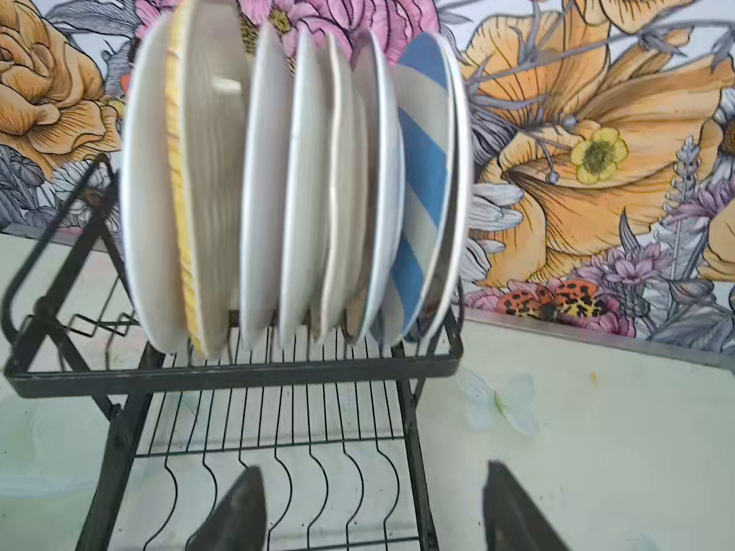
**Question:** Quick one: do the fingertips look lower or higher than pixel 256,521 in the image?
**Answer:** higher

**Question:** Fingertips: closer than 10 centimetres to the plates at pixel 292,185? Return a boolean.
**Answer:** false

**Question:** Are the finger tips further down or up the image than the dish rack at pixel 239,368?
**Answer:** down

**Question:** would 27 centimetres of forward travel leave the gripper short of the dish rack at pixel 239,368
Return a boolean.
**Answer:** false

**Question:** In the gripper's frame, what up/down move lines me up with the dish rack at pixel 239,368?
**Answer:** down 8.3 centimetres

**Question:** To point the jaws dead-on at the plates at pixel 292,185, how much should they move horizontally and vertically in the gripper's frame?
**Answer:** left 3.6 centimetres; up 2.2 centimetres

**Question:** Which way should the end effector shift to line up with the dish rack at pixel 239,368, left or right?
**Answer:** left

